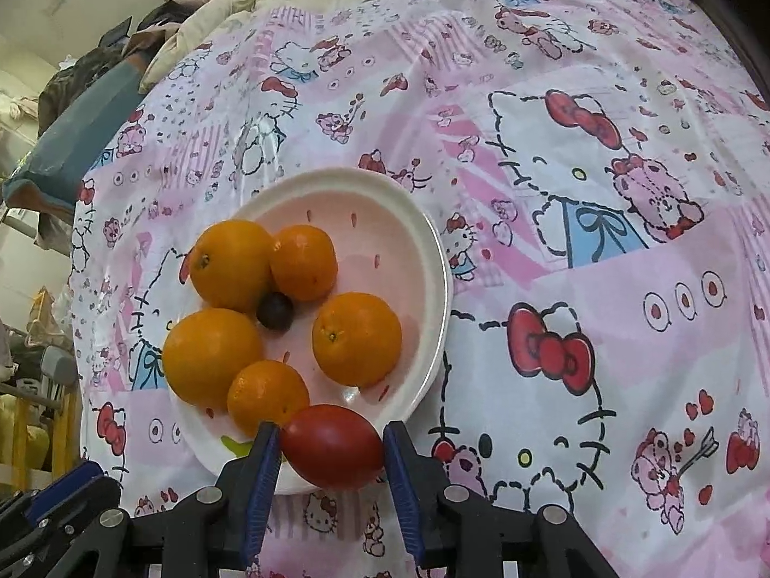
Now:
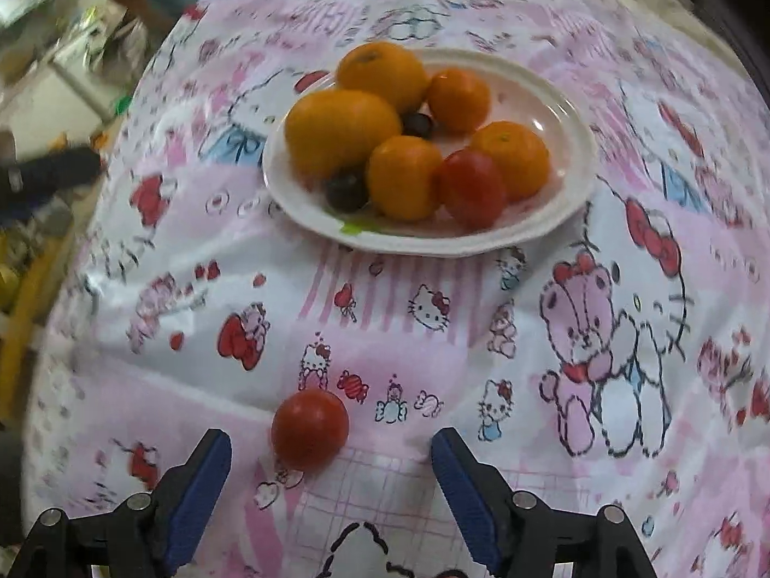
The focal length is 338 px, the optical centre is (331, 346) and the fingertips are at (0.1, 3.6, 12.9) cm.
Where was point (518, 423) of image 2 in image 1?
out of view
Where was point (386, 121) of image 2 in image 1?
[241, 333]
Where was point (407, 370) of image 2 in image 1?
[312, 566]
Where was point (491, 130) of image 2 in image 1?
[320, 327]
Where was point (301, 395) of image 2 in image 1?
out of view
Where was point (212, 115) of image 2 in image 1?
[127, 330]
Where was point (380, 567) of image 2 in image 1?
out of view
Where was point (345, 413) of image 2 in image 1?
out of view
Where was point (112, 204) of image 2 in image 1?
[87, 429]
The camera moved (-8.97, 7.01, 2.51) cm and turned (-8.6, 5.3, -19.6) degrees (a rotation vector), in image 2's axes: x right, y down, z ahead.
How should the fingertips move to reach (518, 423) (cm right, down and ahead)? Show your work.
Same point in image 1: out of view, so can't triangulate
Depth by eye ≈ 11.4 cm
Right of the camera ≈ 7.3 cm
Down from the camera ≈ 3.0 cm
From the fingertips = (right, down, depth) − fingertips = (7.3, 3.0, 11.4) − (0.1, 3.6, 12.9) = (7.2, -0.6, -1.5) cm
Would the fingertips close on that exact spot? no
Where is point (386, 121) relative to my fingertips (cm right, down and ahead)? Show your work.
Same point in image 1: (241, 333)
Lens distortion: too large to triangulate
Depth by eye ≈ 14.4 cm
Right of the camera ≈ 2.8 cm
Down from the camera ≈ -11.6 cm
From the fingertips = (right, down, depth) − fingertips = (2.8, -11.6, 14.4) − (0.1, 3.6, 12.9) = (2.7, -15.2, 1.5) cm
Would the fingertips close on that exact spot? no
